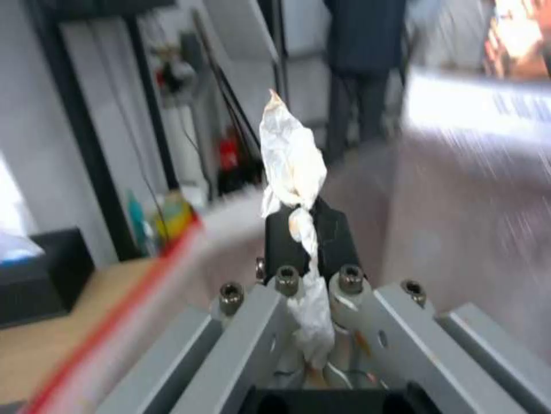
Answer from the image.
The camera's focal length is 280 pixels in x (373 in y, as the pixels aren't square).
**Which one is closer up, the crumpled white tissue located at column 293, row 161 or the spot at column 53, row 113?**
the crumpled white tissue located at column 293, row 161

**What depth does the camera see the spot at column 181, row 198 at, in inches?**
40.0 in

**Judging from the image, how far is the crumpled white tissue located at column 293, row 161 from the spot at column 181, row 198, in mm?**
956 mm

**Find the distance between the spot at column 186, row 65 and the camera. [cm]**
187.0 cm

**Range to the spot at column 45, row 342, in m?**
0.538 m

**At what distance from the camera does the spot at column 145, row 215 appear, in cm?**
97.0 cm

